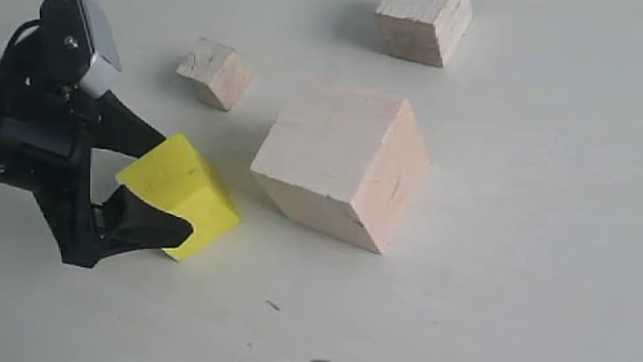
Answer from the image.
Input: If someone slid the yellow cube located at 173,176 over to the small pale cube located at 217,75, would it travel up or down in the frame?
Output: Up.
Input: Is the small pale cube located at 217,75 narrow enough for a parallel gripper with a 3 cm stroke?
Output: No.
